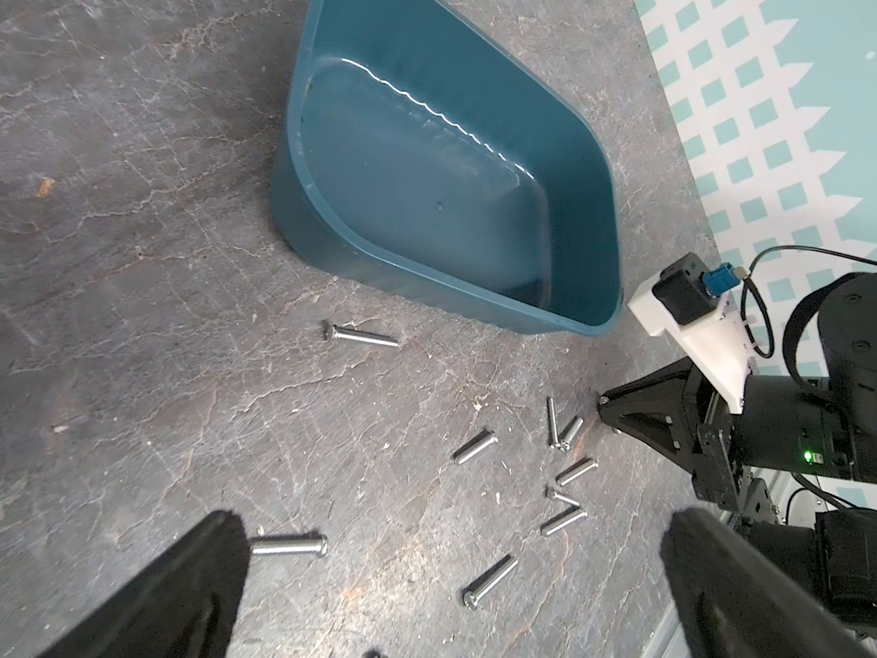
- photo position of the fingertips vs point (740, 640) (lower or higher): higher
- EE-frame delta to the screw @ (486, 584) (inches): right: 0.8, down: 6.7, forward: 3.6
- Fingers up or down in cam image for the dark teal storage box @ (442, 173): up
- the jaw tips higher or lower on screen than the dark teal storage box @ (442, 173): lower
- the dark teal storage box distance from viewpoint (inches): 12.3
